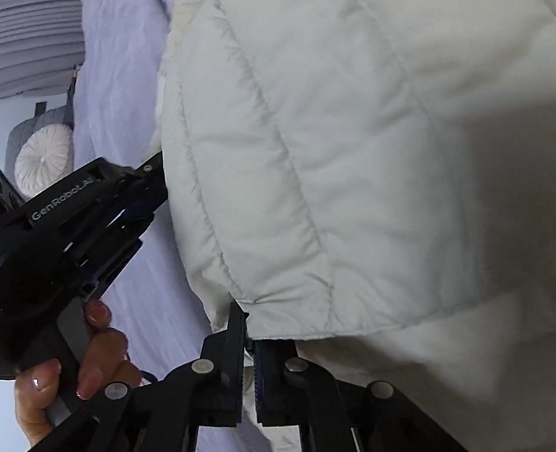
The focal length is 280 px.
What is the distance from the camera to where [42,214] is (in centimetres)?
9.7

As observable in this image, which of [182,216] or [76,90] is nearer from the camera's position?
[182,216]

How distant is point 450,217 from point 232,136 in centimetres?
8.6

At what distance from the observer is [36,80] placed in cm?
118.5

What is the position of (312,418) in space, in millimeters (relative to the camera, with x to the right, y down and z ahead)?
(11, 50, 61)

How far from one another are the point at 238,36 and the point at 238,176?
0.207 feet

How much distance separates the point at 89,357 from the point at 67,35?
6.324ft

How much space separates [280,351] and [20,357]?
0.419 feet

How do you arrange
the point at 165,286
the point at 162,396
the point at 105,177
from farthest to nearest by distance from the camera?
the point at 165,286 > the point at 105,177 > the point at 162,396

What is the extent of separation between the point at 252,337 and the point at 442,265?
0.255 feet

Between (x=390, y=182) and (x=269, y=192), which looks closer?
(x=390, y=182)

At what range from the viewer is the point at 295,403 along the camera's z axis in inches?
2.93

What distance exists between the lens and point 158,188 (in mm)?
163

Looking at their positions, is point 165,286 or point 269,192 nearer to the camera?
point 269,192

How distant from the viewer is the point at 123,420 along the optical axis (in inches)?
2.11

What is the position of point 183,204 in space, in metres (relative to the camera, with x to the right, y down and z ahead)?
(-0.049, -0.012, 0.139)

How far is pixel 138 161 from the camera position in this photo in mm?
233

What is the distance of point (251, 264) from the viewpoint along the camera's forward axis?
11.2 centimetres

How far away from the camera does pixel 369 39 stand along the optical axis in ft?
0.207

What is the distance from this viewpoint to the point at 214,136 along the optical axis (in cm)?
11.6

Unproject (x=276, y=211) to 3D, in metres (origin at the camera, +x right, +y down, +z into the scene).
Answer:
(0.000, -0.005, 0.102)

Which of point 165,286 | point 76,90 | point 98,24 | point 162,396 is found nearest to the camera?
point 162,396

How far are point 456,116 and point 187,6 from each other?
0.554 ft
